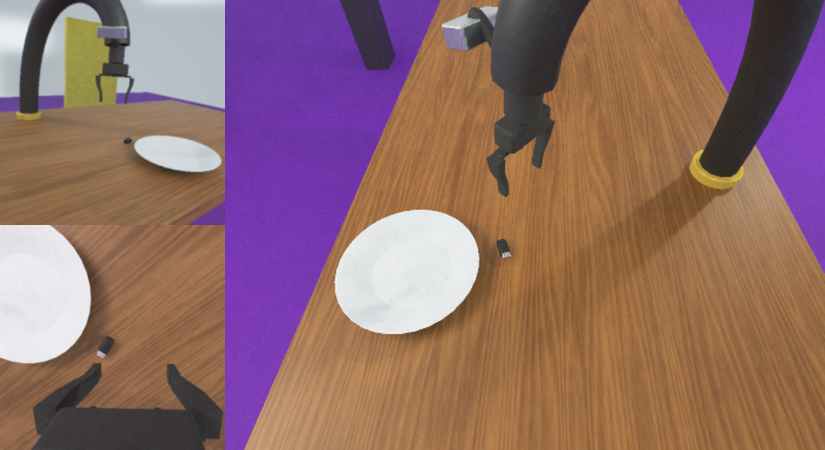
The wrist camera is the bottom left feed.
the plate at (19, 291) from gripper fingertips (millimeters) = 230
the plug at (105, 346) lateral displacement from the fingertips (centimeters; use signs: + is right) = -5
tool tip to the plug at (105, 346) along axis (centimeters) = 11
